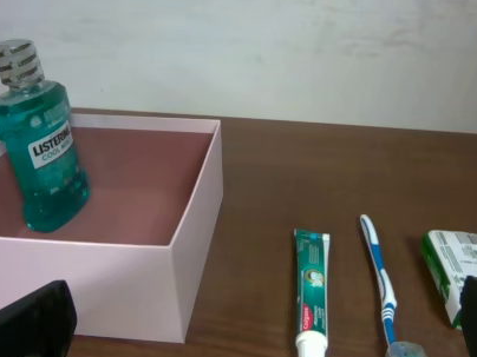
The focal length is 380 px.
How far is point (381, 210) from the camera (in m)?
0.422
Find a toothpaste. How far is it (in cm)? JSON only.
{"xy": [312, 343], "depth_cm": 25.5}
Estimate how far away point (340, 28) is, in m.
0.552
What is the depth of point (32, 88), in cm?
32.4
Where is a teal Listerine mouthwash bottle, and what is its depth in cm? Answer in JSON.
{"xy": [28, 113], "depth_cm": 31.9}
